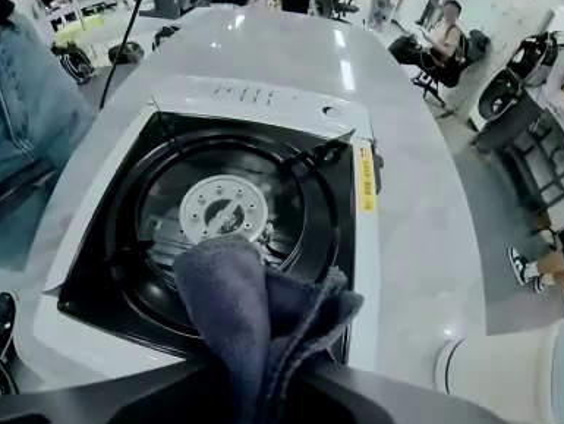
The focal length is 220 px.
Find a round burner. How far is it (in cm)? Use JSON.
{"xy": [223, 209], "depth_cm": 14.5}
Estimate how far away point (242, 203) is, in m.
0.146
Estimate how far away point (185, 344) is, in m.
0.121
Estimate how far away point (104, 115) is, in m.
0.333
